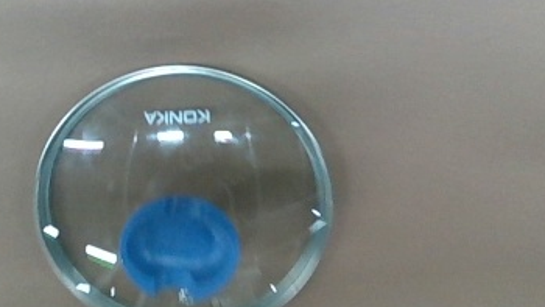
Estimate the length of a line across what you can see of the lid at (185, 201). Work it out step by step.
Actual span ≈ 17.5 cm
Edge pixels: (38, 201), (330, 201)
Span in pixels = 330 − 38 = 292 px
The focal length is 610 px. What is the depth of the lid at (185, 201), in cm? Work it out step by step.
Distance = focal length × actual span / span in pixels = 610 × 17.5 / 292 = 36.6 cm
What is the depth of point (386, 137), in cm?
35.8
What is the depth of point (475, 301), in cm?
39.4
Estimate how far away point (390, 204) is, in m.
0.371
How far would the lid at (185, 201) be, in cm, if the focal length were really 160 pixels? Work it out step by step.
Distance = focal length × actual span / span in pixels = 160 × 17.5 / 292 = 9.6 cm
